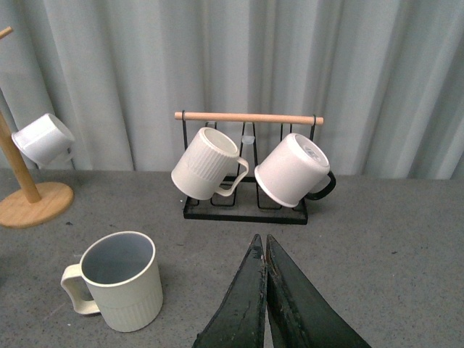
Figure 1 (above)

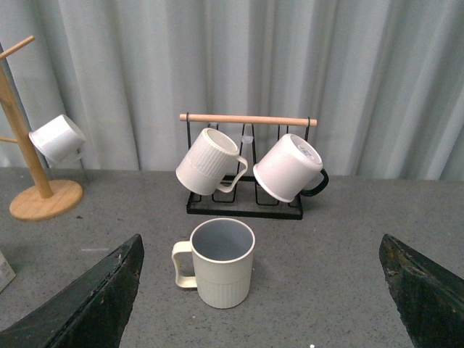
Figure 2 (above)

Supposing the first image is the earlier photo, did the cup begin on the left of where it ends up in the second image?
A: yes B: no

A

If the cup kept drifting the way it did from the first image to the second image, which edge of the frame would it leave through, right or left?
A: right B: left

A

